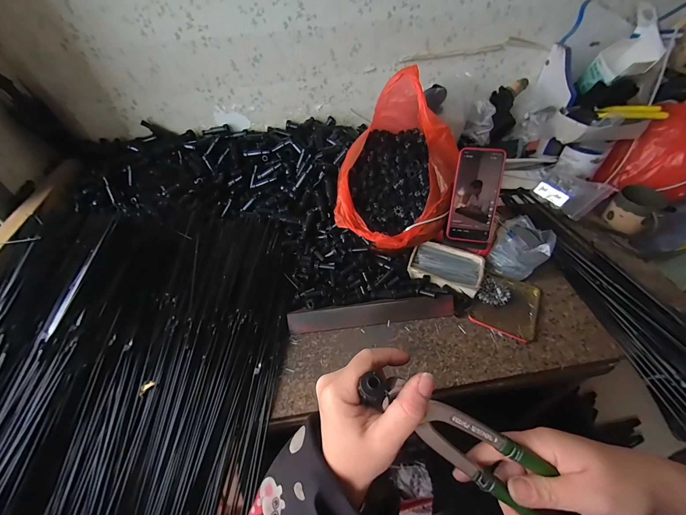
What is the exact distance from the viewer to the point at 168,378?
1.395ft

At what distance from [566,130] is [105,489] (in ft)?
3.364

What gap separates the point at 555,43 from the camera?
71.6cm

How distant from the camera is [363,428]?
20.8 cm

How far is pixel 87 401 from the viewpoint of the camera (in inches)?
15.37

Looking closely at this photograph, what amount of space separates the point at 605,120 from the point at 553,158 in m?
0.127

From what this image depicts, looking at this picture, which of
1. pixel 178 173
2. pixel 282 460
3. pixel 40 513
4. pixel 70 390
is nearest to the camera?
pixel 282 460

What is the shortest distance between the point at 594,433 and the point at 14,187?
1778mm

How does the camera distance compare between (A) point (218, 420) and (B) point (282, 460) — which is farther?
(A) point (218, 420)

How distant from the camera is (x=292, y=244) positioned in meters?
0.581

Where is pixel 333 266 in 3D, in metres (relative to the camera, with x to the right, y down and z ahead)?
(-0.019, 0.018, 0.548)

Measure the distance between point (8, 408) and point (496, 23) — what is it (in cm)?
109.2

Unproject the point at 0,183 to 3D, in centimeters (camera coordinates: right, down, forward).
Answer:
(-66.7, -14.4, 57.2)

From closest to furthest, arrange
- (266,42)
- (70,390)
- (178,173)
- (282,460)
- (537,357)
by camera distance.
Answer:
(282,460), (70,390), (537,357), (266,42), (178,173)

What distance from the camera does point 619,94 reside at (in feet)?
2.241

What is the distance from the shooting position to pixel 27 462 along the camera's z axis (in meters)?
0.339

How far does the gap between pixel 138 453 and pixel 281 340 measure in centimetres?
22.3

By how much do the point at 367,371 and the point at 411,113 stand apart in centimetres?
55.2

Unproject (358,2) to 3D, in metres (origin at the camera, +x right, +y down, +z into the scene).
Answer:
(0.032, -0.526, 0.605)

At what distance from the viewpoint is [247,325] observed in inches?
19.00

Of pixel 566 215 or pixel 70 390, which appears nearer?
pixel 70 390

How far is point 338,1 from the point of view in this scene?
0.600 m
